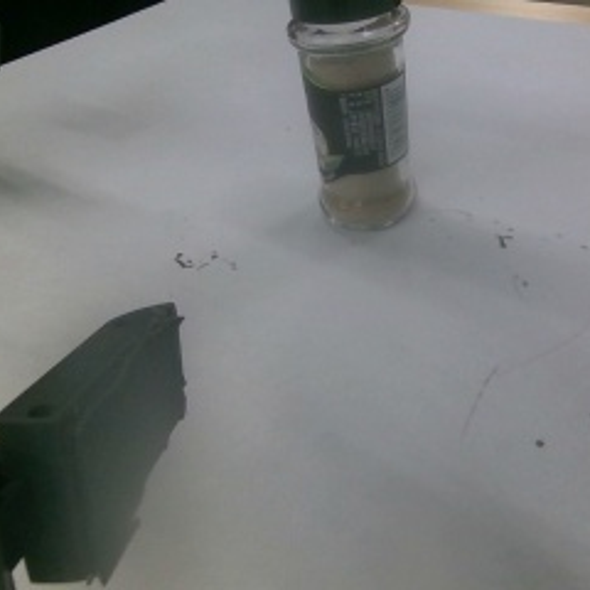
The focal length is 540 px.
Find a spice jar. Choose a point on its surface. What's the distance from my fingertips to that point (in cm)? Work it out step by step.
Where the fingertips would meet: pixel (392, 325), depth ≈ 11.2 cm
Spice jar: pixel (345, 33), depth ≈ 16.9 cm
Ahead = object depth − fingertip depth = 16.9 − 11.2 = 5.7 cm
Right of the fingertips ≈ -1.0 cm
Down from the fingertips ≈ -8.9 cm
Total distance = √(ahead² + right² + down²) = √(5.7² + (-1.0)² + (-8.9)²) = 10.6 cm
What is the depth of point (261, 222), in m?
0.24
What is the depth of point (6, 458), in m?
0.05
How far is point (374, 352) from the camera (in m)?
0.17
